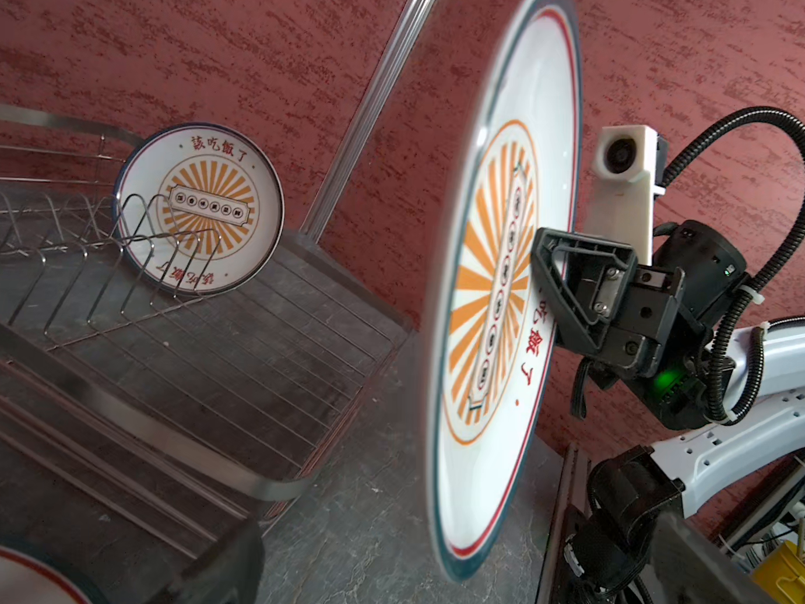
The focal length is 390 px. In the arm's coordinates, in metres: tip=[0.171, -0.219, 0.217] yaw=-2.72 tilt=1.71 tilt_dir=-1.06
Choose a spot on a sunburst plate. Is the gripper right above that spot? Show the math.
Sunburst plate: pixel (502, 269)
Spot straight below the gripper: below the image
Error right in the image ≈ -0.008 m
Error up in the image ≈ 0.080 m
Image right, in the arm's axes = (cos(yaw), sin(yaw)) = (cos(-2.72), sin(-2.72)) = (-0.912, -0.409)
Image up, in the arm's axes = (-sin(yaw), cos(yaw)) = (0.409, -0.912)
Move = error right × image right + error up × image up = -0.008 × (-0.912, -0.409) + 0.080 × (0.409, -0.912) = (0.040, -0.070) m
Goal = tip + move = (0.171, -0.219) + (0.040, -0.070) = (0.211, -0.289) m
Distance to move = √(0.040² + (-0.070)²) = 0.081 m
Lined up (within 0.02 m)? 0.081 ≥ 0.02, so no
